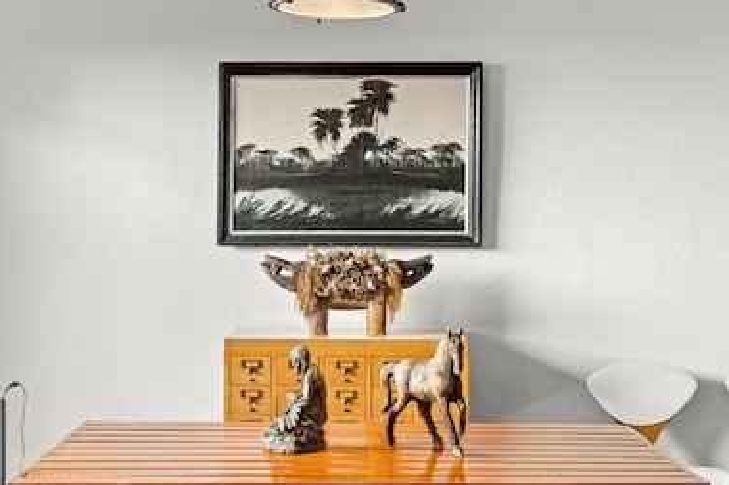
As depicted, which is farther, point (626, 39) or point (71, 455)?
point (626, 39)

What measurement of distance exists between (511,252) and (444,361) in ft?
6.03

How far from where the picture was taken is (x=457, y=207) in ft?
15.7

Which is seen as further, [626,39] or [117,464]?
[626,39]

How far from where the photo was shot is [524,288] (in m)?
4.82

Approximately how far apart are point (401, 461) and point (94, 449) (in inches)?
31.3

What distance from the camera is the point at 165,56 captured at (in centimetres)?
481

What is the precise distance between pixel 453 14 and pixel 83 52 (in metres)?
1.49

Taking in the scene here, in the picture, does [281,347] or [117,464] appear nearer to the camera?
[117,464]

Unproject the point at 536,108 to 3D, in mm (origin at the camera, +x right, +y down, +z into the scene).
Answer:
(680, -532, 4805)

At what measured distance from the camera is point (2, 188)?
483 centimetres

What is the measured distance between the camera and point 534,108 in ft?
15.8

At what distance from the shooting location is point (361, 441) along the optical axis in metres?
3.27

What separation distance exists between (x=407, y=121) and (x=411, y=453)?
1.95m

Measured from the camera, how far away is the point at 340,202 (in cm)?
481

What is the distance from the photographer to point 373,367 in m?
4.34

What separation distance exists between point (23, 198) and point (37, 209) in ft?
0.23

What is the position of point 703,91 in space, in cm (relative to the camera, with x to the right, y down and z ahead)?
(133, -60, 479)

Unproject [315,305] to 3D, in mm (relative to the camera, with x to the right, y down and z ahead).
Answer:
(-181, 233, 4466)

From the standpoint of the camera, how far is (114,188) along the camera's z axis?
4.82 metres

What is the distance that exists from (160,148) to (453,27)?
49.8 inches
